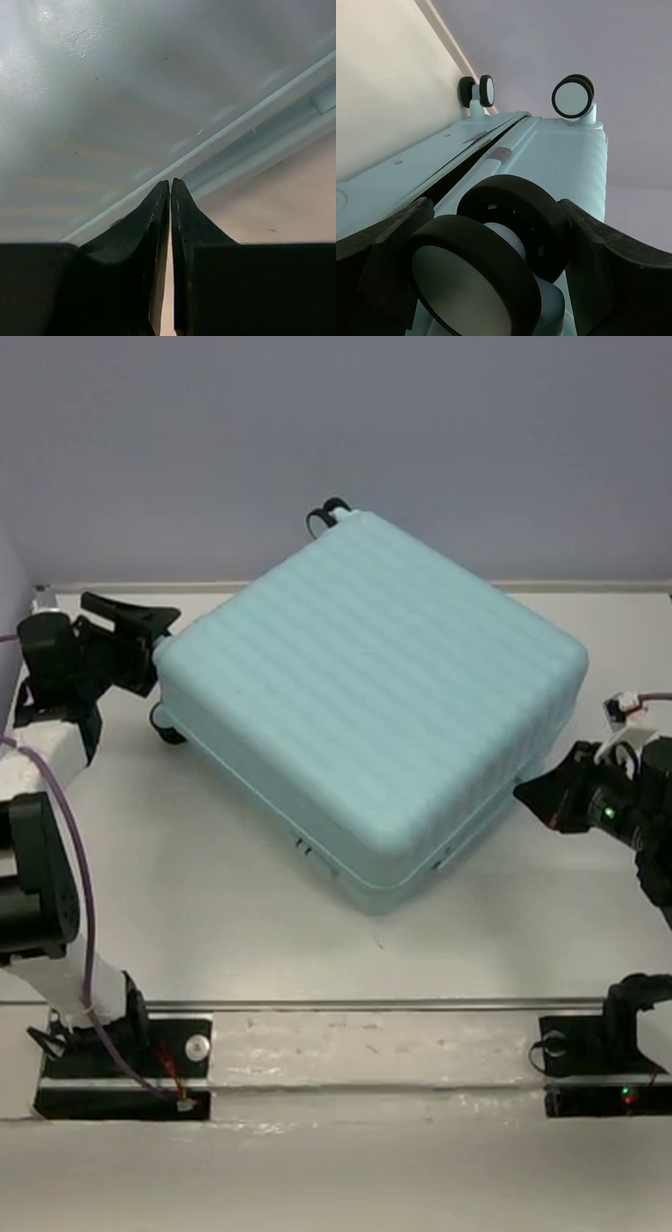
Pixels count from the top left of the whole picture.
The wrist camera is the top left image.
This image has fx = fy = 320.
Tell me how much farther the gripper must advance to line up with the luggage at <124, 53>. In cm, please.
2.3 cm
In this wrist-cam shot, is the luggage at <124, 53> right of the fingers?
no
